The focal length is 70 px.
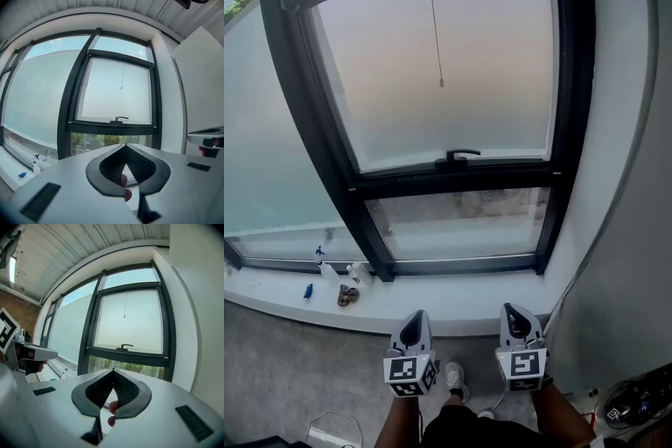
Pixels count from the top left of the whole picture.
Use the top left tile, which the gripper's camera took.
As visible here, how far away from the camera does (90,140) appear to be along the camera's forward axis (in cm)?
64.9

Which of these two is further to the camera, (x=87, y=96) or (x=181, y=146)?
(x=87, y=96)

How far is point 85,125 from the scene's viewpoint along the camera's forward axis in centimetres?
58.3

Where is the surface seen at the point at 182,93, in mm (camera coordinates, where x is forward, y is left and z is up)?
(374, -557, 151)

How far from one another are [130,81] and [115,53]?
15.20 inches

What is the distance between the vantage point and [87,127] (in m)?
0.585

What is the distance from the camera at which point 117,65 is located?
0.764m

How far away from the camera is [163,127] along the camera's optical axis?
574mm

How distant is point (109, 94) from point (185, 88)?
0.684m

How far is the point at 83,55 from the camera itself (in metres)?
0.615

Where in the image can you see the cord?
(121, 87)

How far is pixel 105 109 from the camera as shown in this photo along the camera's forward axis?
679 millimetres

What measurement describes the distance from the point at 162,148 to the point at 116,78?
0.905 m

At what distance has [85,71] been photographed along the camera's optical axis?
66.5 cm

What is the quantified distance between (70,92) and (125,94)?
0.527 m

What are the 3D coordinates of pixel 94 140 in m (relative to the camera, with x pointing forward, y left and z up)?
(0.653, 0.177, -0.277)

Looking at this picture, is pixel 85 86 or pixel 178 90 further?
pixel 85 86
